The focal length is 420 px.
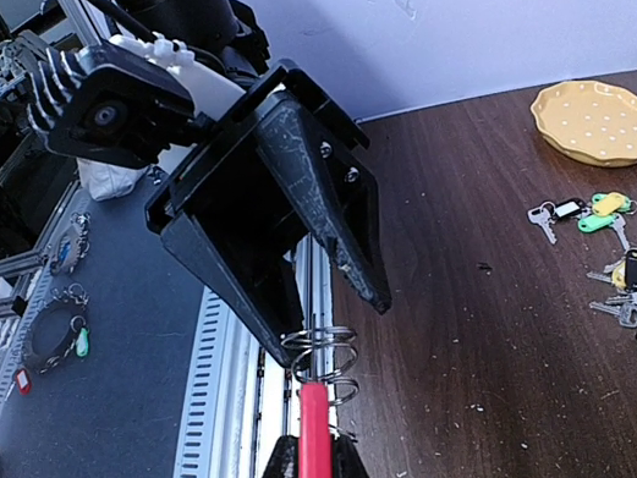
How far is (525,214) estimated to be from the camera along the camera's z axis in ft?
1.407

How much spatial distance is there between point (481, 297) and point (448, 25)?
461 mm

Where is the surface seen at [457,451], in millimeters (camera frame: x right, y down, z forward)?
(113, 172, 293)

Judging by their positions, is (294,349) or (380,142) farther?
(380,142)

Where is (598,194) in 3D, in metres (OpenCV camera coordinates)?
(0.327, -0.049, 0.407)

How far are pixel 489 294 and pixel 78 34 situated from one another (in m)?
0.705

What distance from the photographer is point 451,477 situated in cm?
28.0

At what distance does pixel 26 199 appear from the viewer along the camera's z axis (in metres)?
2.771

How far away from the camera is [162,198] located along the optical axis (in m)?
0.182

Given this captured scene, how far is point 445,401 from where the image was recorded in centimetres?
32.5

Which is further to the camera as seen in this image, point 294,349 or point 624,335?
point 624,335

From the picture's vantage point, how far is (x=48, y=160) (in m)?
3.195

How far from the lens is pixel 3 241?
179.7cm

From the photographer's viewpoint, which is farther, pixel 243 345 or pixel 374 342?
pixel 243 345

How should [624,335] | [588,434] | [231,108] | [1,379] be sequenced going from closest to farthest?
[231,108]
[588,434]
[624,335]
[1,379]

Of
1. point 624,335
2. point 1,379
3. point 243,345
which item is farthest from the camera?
point 1,379

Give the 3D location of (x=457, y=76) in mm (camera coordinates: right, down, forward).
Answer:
(245, -282, 661)

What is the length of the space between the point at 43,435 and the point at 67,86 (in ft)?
1.638

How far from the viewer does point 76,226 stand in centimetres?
68.6

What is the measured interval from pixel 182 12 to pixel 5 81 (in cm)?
420.2

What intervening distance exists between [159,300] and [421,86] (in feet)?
1.791

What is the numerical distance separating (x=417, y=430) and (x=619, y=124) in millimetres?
484

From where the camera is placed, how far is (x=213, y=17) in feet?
0.626
